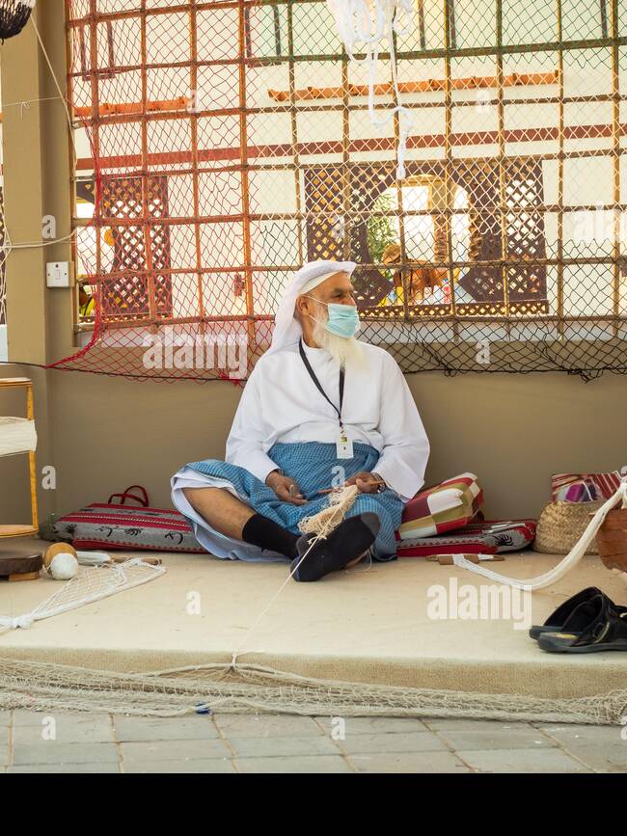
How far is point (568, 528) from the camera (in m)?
4.91
